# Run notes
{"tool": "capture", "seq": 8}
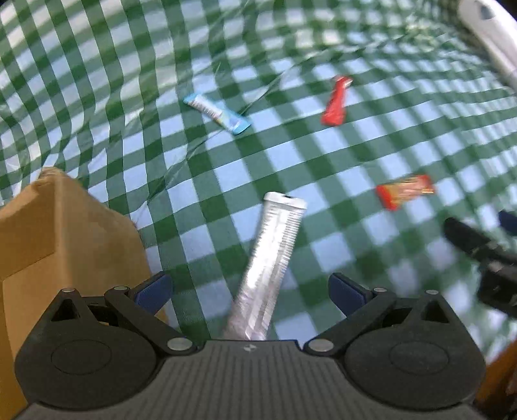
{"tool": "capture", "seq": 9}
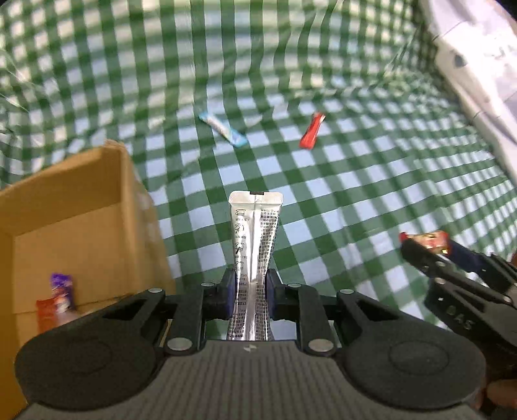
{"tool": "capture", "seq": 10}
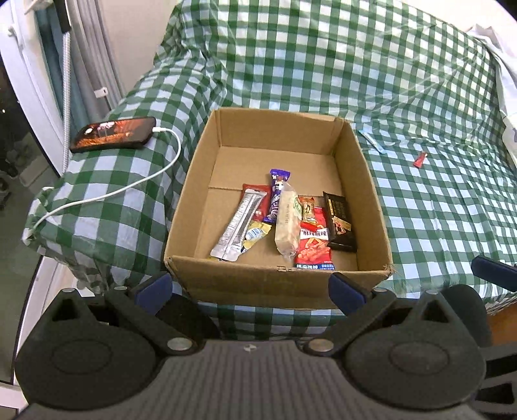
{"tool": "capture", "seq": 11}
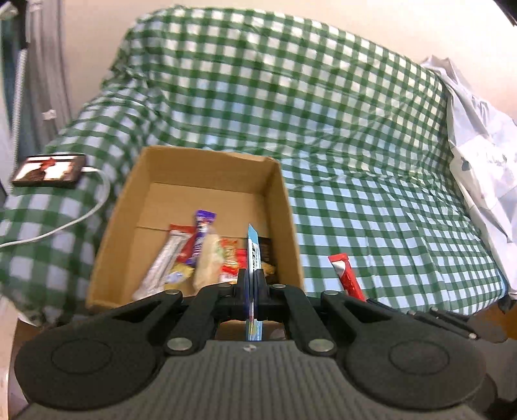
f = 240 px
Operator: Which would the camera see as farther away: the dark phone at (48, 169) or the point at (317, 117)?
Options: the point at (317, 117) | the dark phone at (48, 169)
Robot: the point at (317, 117)
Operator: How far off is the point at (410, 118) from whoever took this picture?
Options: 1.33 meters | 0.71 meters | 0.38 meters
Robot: 0.71 meters
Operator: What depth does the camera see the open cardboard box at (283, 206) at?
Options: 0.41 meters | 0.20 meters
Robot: 0.41 meters
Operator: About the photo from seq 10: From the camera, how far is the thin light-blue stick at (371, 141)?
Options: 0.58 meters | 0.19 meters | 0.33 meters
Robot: 0.58 meters
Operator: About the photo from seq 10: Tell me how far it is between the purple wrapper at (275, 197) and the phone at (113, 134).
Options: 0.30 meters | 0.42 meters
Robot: 0.30 meters
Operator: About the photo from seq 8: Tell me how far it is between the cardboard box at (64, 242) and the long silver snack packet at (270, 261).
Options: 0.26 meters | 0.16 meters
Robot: 0.16 meters
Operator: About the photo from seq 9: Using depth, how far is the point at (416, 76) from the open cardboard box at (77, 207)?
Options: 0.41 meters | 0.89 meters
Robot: 0.89 meters
